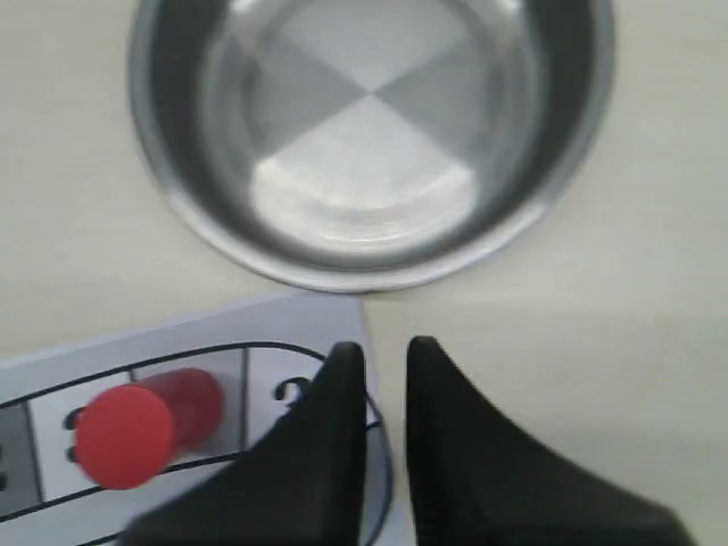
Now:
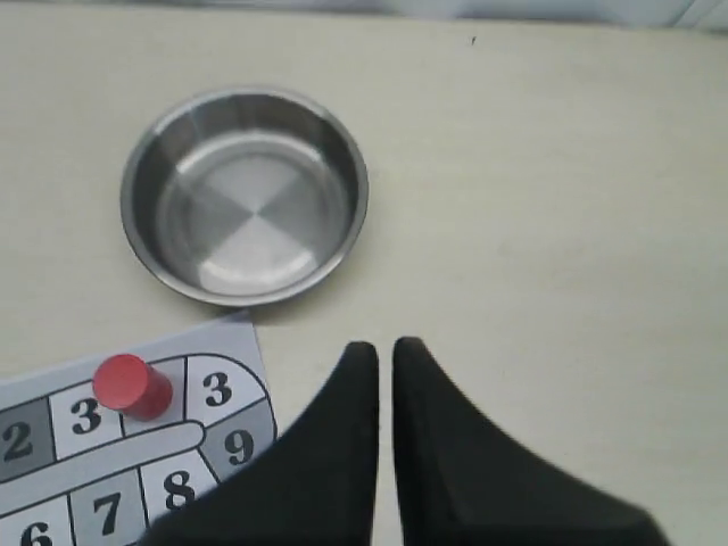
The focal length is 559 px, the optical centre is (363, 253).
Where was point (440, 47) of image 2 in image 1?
out of view
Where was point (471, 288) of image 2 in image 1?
out of view
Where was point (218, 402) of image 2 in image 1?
hidden
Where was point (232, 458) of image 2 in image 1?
hidden
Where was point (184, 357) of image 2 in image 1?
[243, 348]
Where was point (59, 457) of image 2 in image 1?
[47, 499]
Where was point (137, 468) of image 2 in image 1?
hidden
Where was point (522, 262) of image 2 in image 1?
out of view
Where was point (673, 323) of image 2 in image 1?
out of view
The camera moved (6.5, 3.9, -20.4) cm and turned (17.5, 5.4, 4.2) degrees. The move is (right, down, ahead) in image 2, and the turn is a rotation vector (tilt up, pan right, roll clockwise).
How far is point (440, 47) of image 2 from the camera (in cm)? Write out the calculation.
Same point in image 1: out of view, so can't triangulate
Estimated depth ≈ 55.0 cm
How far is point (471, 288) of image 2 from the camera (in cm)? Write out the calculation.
Same point in image 1: out of view, so can't triangulate
Estimated depth ≈ 45.5 cm
